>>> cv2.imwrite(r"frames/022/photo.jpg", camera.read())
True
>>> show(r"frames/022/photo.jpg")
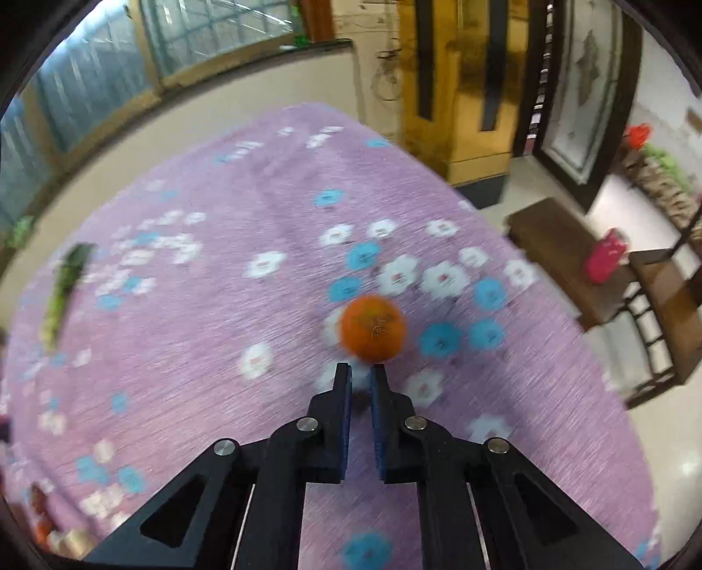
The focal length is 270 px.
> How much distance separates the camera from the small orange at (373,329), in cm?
12.1 centimeters
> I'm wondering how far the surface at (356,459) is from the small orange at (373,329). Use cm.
6.2 centimeters
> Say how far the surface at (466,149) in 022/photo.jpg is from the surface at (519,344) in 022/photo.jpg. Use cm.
115.8 centimeters
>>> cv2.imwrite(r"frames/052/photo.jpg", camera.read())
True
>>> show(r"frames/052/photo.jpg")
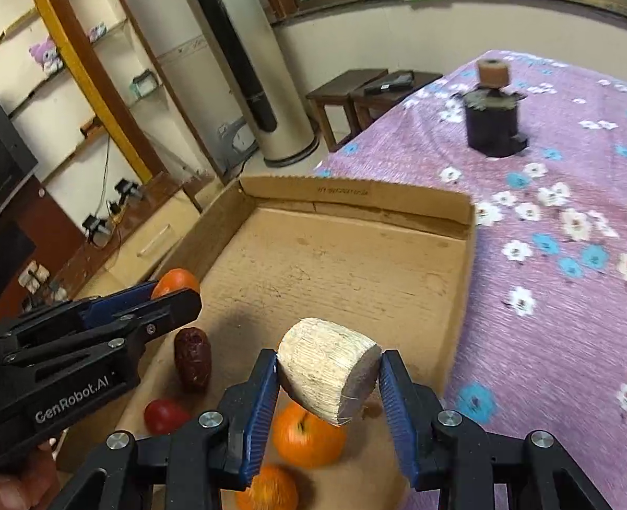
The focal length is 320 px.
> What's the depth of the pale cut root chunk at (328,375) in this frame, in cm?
10.0 centimeters
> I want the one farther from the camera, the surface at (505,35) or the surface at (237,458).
The surface at (505,35)
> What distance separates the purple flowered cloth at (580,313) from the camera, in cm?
14.8 centimeters
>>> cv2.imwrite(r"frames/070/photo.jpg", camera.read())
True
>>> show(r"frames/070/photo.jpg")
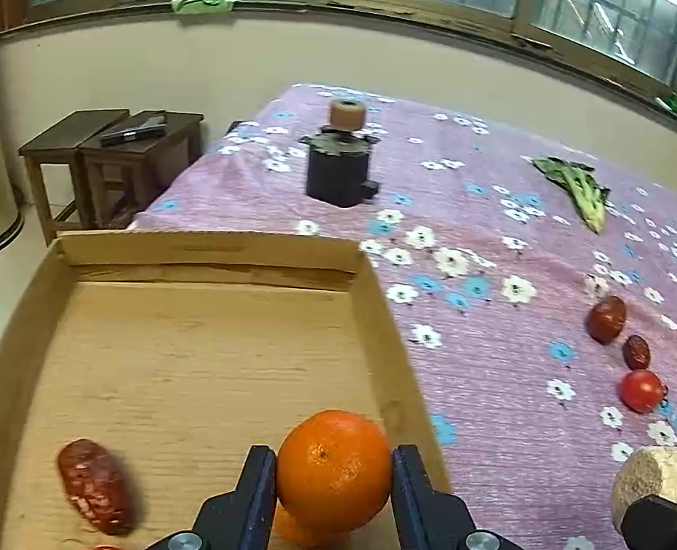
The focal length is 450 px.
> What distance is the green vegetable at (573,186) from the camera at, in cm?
51.7 centimeters
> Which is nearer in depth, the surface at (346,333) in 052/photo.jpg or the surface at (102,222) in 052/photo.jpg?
The surface at (346,333) in 052/photo.jpg
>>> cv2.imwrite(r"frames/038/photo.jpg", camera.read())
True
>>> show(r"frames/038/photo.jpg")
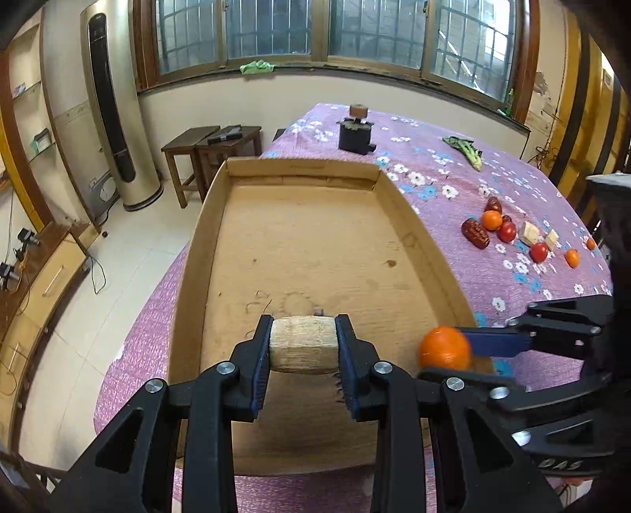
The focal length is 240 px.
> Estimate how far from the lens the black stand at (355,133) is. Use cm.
37.7 centimeters
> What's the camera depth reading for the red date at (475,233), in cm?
24.9 centimeters
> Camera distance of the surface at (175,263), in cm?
22.2 centimeters
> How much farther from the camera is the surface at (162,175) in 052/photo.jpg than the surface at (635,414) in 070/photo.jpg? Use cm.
150.1 centimeters
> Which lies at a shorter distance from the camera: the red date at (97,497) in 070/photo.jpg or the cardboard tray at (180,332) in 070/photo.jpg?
The red date
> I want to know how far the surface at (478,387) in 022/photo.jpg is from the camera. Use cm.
12.2 centimeters
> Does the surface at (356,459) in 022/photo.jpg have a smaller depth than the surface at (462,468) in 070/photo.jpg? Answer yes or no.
Yes
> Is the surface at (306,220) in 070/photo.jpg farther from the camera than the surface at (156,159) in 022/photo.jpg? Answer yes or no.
No
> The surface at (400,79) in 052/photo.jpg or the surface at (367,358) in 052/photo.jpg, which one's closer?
The surface at (367,358) in 052/photo.jpg
